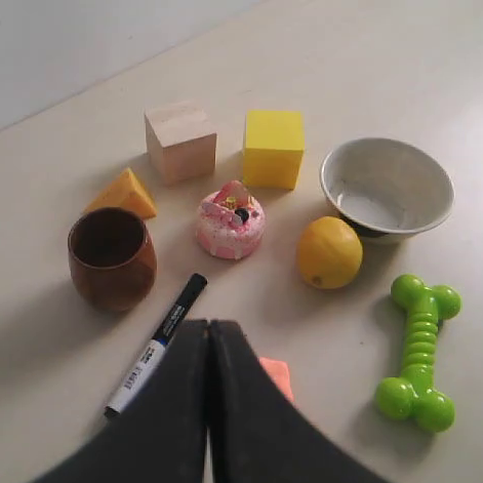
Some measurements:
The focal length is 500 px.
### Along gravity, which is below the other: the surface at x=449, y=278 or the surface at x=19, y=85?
the surface at x=449, y=278

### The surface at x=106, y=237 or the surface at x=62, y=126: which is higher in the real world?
the surface at x=106, y=237

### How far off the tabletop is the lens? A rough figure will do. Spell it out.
forty-one centimetres

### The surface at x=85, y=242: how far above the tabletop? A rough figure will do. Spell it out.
six centimetres

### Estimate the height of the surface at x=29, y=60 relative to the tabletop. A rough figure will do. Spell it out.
eight centimetres

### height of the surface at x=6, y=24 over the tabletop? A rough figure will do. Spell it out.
thirteen centimetres

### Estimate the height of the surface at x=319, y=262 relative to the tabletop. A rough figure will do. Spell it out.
five centimetres

